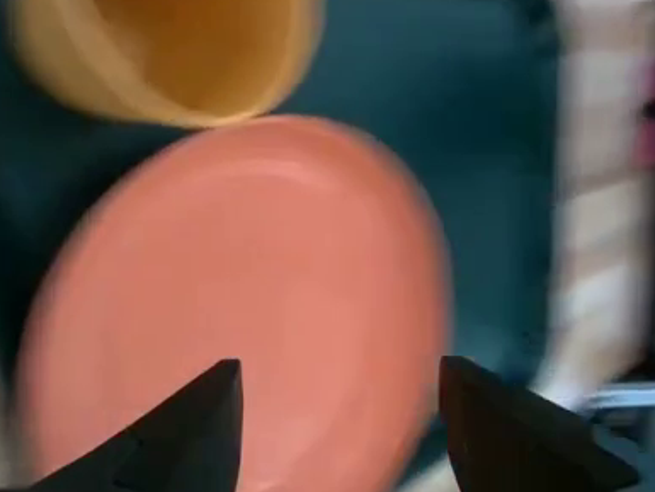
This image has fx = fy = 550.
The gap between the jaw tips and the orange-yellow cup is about 16.0 cm.
